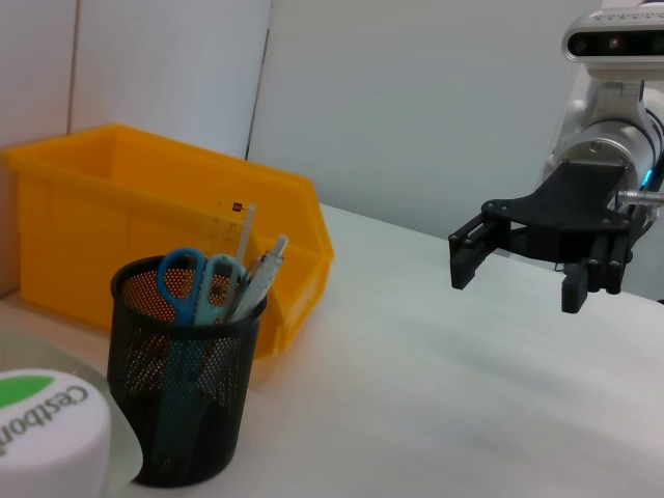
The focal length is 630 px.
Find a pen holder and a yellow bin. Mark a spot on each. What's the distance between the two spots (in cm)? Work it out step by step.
Pen holder: pixel (178, 378), depth ≈ 32.2 cm
Yellow bin: pixel (114, 196), depth ≈ 42.2 cm
Difference in the image plane ≈ 12.0 cm
Depth difference = 42.2 − 32.2 = 10.0 cm
Distance = √(difference in the image plane² + depth difference²) = √(12.0² + 10.0²) = 15.6 cm
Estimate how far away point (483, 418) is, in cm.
47.6
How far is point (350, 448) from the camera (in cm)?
41.1
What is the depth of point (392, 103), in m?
0.848
